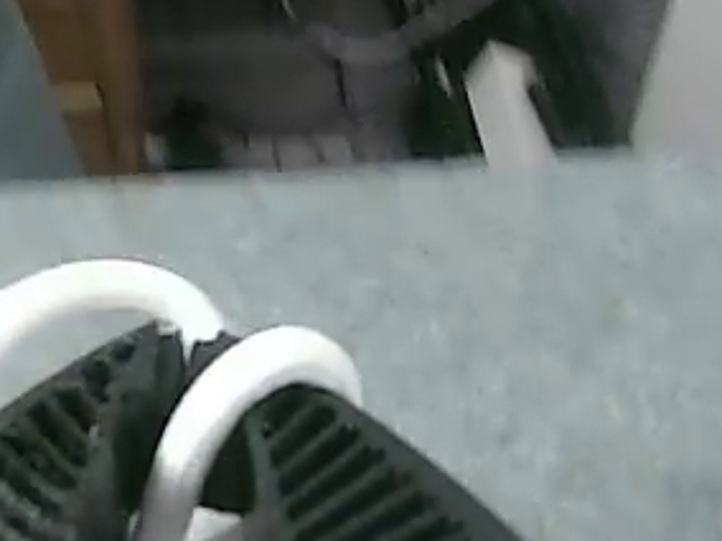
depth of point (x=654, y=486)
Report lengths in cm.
41.9
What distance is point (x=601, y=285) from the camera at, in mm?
471
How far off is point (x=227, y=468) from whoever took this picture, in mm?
125
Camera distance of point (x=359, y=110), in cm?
133.1
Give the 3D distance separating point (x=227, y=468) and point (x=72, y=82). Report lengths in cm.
109.2
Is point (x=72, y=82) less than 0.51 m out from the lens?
No
